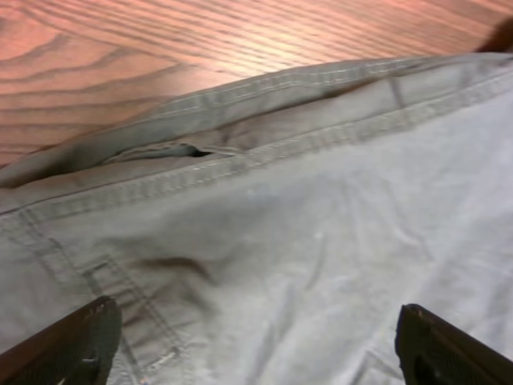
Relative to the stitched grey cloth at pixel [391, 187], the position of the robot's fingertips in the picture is lower.
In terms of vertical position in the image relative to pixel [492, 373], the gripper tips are further up.
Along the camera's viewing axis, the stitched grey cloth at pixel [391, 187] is 9.6 inches out.
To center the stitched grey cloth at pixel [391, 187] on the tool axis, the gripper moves 3.6 inches right and 1.2 inches down.
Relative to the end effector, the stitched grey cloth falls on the right.
